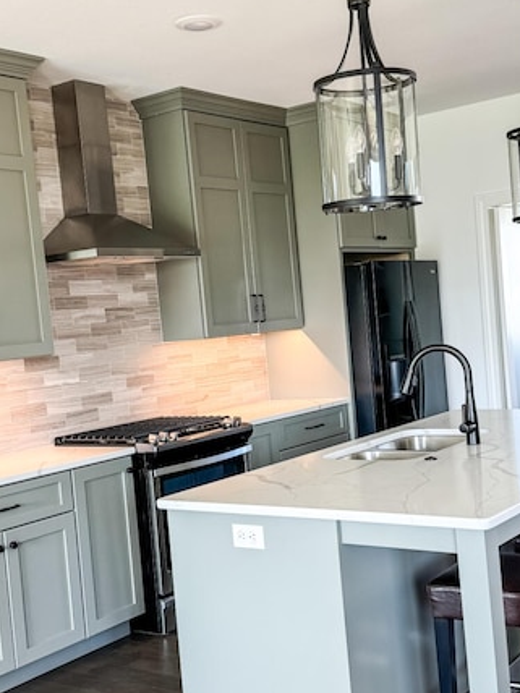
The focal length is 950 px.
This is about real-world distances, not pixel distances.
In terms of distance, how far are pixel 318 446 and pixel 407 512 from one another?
10.2 ft

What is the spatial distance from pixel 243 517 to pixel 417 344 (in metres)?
3.42

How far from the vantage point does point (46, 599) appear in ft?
12.8

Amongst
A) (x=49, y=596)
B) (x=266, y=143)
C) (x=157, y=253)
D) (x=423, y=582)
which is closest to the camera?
(x=423, y=582)

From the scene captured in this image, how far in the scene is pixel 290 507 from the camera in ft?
8.34

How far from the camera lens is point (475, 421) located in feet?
11.2

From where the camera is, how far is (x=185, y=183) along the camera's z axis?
5143mm

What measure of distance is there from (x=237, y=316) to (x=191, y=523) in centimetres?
263

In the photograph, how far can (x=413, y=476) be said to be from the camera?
9.39 feet

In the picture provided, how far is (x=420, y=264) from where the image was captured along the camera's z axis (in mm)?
6034

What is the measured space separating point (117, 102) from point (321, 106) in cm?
293

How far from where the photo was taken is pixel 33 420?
15.1ft

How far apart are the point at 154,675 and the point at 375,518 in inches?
73.1

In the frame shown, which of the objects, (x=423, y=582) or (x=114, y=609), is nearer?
(x=423, y=582)

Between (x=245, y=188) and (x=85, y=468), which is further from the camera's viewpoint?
(x=245, y=188)

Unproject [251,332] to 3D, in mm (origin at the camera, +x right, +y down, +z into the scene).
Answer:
(-45, -77, 5426)

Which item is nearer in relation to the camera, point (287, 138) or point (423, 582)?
point (423, 582)

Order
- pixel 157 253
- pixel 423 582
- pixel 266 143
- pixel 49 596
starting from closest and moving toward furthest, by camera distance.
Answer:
pixel 423 582
pixel 49 596
pixel 157 253
pixel 266 143

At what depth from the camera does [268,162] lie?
18.6 feet

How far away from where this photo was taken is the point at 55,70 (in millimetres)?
4538

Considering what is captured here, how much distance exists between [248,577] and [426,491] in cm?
57

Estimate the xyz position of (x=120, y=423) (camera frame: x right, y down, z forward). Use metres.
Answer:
(-0.73, 0.41, 5.04)

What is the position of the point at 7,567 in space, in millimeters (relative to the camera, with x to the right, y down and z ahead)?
(-987, 865, 3737)
